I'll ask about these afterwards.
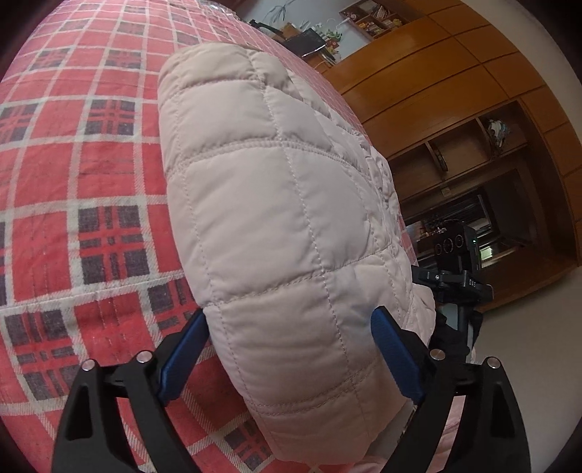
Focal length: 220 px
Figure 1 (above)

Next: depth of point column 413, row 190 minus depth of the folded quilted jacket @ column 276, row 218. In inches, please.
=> 54.8 in
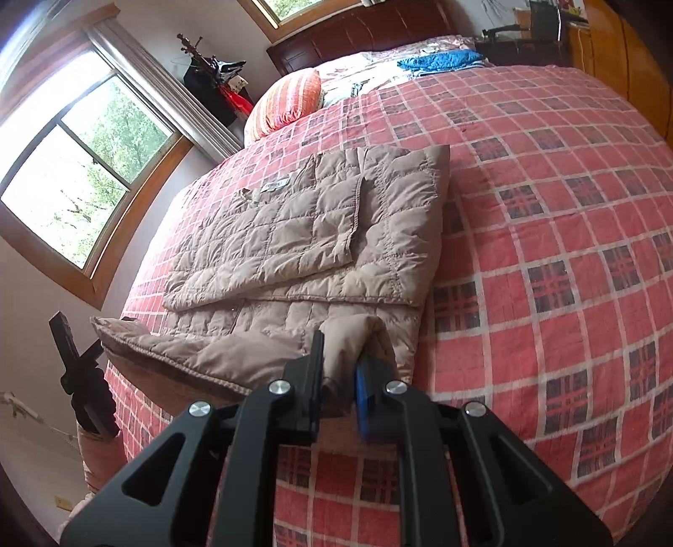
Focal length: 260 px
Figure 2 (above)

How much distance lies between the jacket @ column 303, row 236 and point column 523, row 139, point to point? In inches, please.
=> 12.2 in
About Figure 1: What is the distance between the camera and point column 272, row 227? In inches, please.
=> 3.7 in
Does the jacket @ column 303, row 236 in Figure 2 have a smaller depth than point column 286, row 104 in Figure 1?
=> no
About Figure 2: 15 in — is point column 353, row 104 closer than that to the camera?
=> no
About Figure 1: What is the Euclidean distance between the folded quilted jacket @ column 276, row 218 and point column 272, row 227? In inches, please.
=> 0.2 in
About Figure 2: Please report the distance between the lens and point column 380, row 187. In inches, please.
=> 10.6 in
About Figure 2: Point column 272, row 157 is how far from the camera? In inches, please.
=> 20.3 in
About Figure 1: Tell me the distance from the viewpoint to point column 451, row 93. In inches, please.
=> 38.8 in
